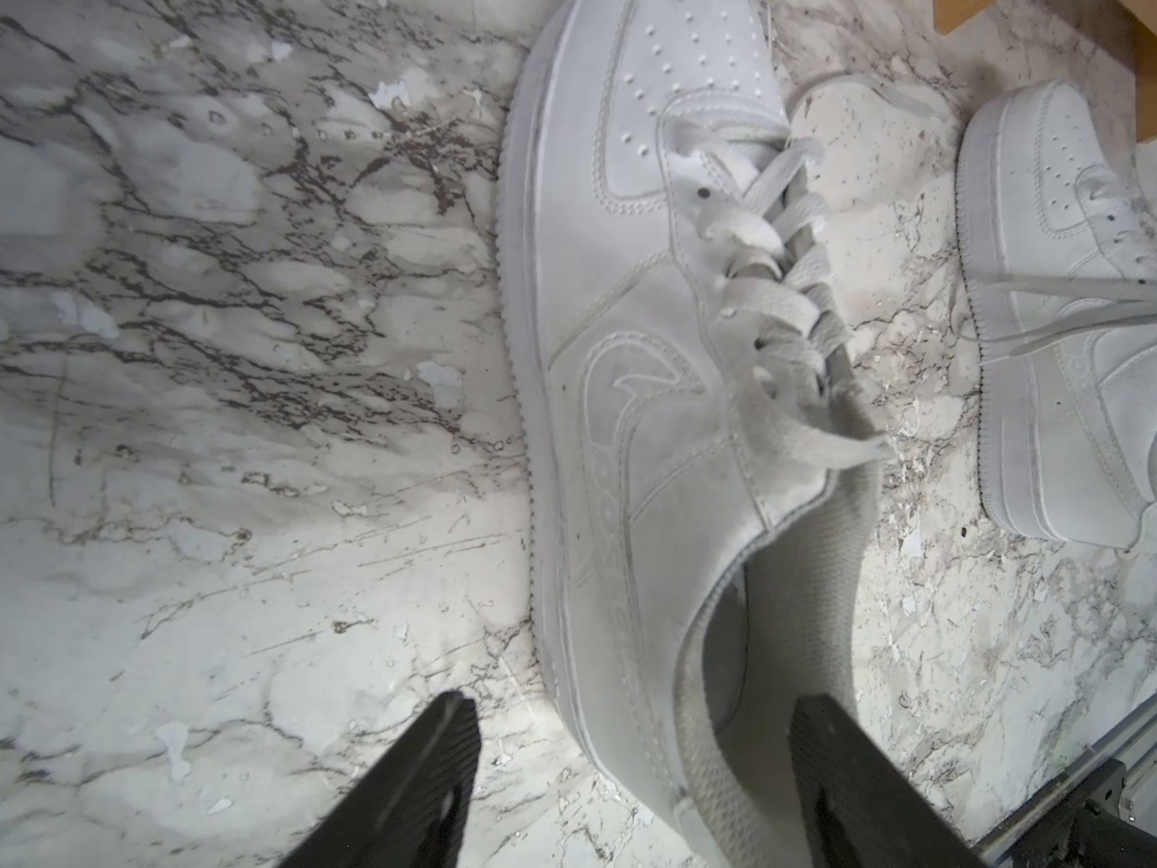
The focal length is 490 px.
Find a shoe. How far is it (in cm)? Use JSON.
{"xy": [1102, 329], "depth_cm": 28.0}
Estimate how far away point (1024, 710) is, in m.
0.390
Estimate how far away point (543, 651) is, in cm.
18.0
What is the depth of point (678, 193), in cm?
15.3
